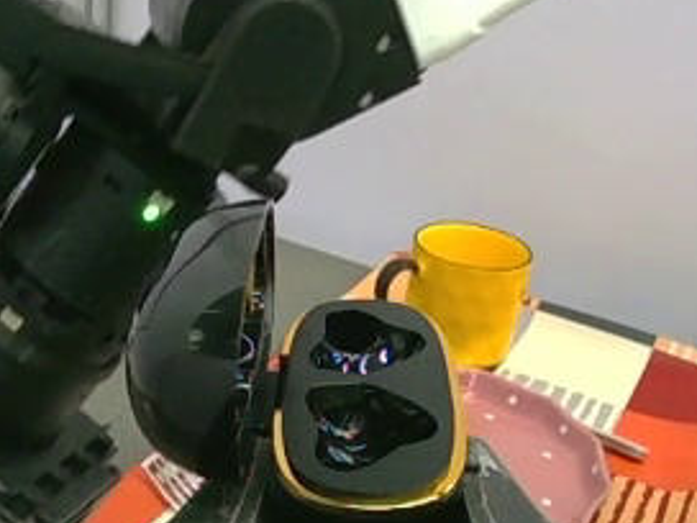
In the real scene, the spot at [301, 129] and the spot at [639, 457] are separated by 452 mm, point to point.
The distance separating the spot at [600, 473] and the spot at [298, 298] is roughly 308 mm.
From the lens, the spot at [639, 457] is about 653 mm away.
